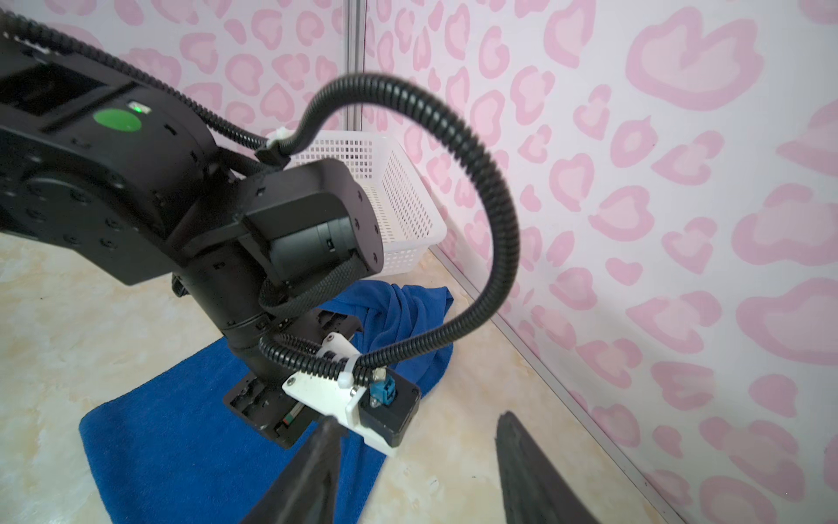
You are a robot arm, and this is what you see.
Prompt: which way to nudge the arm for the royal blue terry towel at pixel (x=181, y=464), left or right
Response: It's left for the royal blue terry towel at pixel (x=181, y=464).

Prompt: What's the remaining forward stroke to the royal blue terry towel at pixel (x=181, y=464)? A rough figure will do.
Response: 12 centimeters more.

